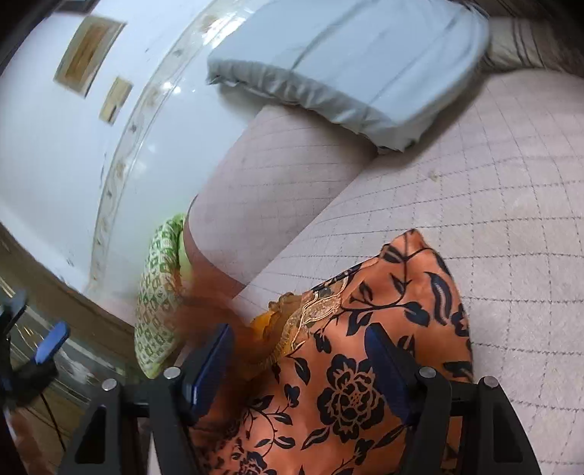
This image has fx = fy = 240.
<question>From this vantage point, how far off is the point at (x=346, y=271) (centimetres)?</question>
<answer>Looks like 24.6 centimetres.</answer>
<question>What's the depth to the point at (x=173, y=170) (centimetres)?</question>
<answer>Somewhere near 71.7 centimetres.</answer>
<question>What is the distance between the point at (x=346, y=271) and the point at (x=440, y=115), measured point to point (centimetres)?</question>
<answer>The distance is about 27.9 centimetres.</answer>
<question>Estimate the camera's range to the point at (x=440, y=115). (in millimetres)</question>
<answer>267 millimetres, roughly.</answer>
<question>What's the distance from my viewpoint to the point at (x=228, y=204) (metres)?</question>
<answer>About 0.469 metres.</answer>
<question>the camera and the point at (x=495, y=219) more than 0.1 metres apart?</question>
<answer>yes</answer>
